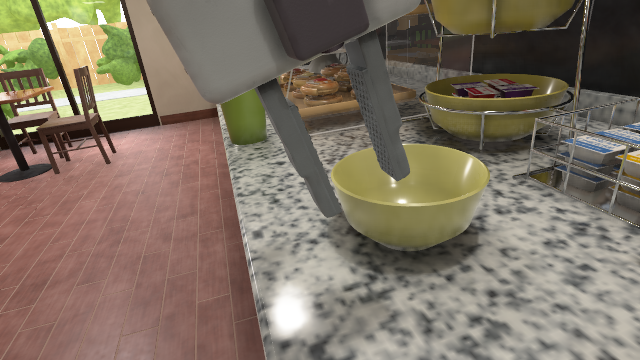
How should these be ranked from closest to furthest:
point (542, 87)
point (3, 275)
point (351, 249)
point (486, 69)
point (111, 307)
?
1. point (351, 249)
2. point (542, 87)
3. point (486, 69)
4. point (111, 307)
5. point (3, 275)

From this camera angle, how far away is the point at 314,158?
187 mm

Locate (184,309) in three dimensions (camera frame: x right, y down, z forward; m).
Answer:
(-0.605, 0.578, 1.580)

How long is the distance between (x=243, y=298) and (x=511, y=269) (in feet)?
4.868

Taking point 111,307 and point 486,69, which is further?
point 111,307

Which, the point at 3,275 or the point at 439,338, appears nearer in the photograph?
the point at 439,338

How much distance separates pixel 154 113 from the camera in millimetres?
4817

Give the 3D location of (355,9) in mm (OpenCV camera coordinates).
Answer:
(13, -63, 131)

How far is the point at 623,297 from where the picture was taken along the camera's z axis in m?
0.256

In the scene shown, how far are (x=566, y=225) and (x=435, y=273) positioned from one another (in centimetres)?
15.2

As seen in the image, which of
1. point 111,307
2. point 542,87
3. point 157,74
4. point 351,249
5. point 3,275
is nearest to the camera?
point 351,249

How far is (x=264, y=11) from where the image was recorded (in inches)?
5.55

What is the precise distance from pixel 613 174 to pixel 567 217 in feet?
0.289

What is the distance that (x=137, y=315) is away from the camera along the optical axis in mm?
1573

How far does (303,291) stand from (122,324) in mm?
1590

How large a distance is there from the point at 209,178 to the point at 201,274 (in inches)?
51.19

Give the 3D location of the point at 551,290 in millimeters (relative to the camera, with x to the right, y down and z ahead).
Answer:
(176, 84, 269)

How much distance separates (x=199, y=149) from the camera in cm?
371.3

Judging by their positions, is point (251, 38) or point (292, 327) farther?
point (292, 327)

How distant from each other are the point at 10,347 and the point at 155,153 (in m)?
2.501

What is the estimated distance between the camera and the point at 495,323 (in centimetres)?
24.6

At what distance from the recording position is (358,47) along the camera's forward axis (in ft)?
0.574

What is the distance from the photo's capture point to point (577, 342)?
22.7 cm
